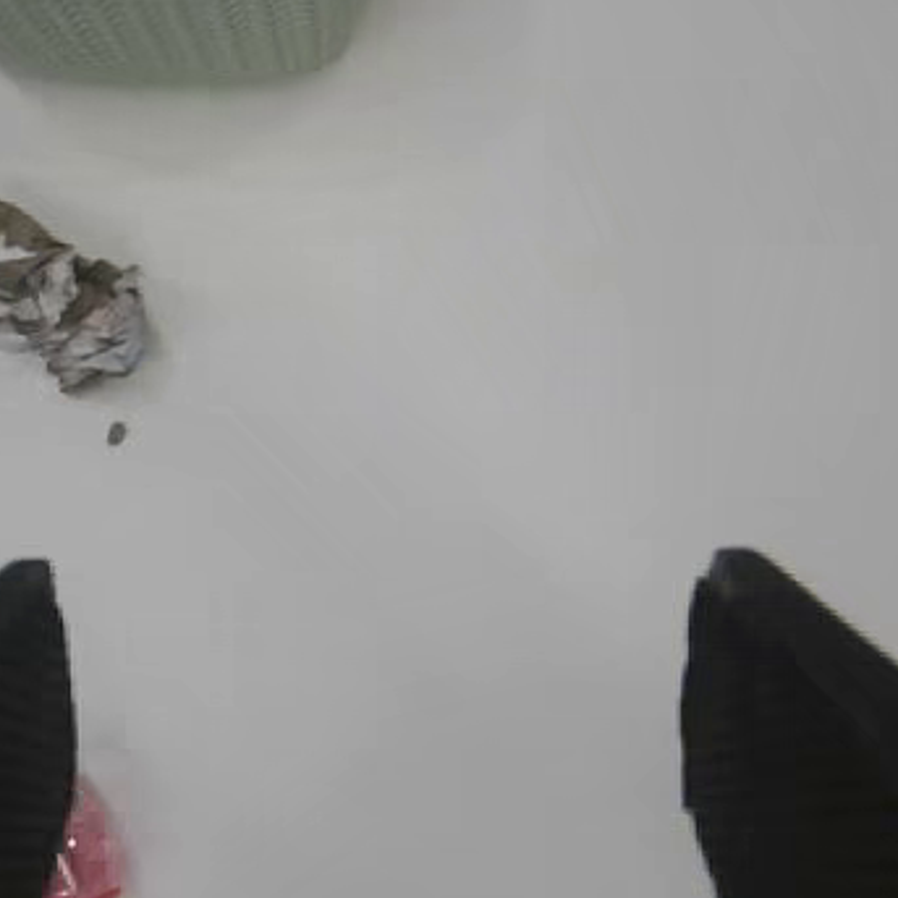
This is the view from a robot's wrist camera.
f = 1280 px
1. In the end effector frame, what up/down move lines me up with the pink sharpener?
down by 18.8 cm
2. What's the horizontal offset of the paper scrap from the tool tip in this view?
left by 8.6 cm
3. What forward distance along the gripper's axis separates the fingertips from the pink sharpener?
13.6 cm
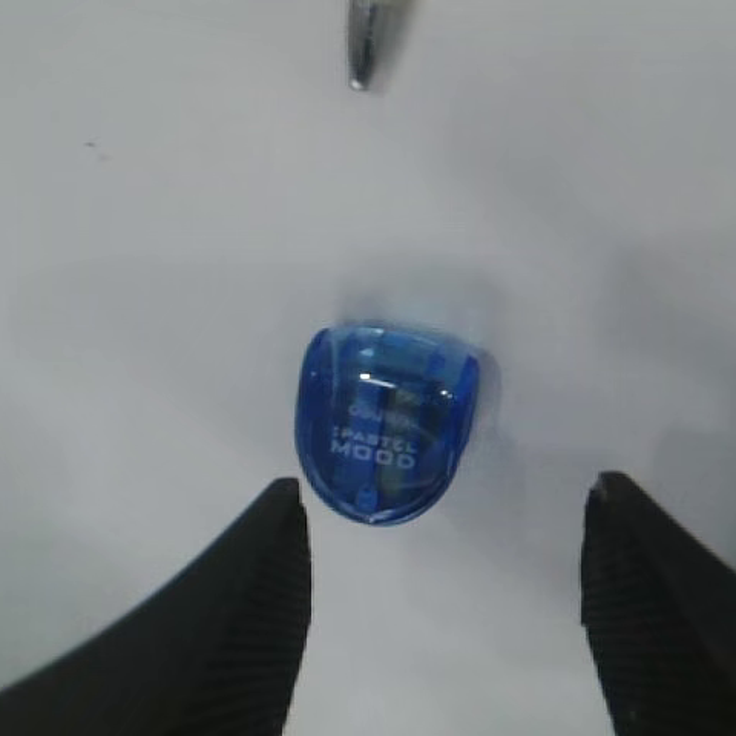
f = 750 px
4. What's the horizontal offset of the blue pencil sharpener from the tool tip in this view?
left by 1.0 cm
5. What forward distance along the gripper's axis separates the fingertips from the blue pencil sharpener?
3.0 cm
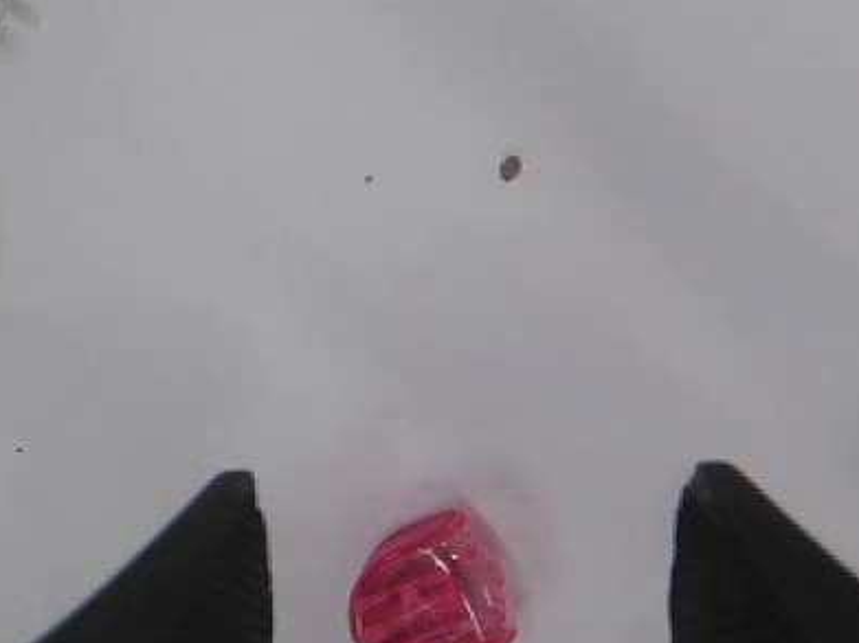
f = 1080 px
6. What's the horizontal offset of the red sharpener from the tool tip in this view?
left by 0.6 cm
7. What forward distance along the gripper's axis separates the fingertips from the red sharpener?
11.9 cm
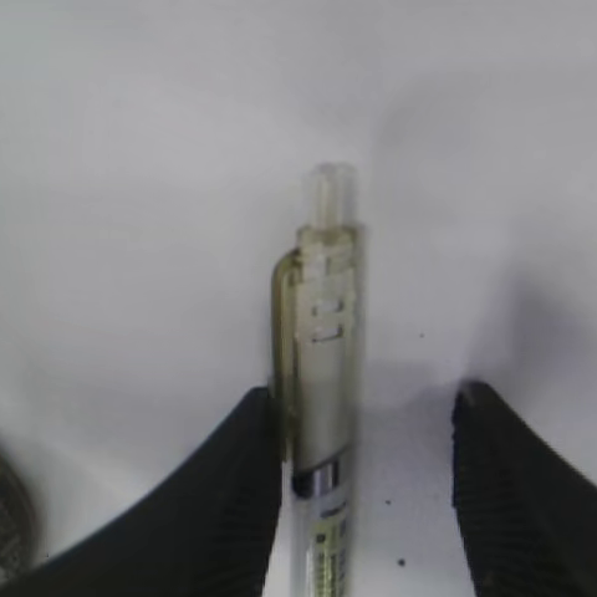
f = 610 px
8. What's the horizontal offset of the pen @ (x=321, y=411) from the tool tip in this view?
left by 0.8 cm
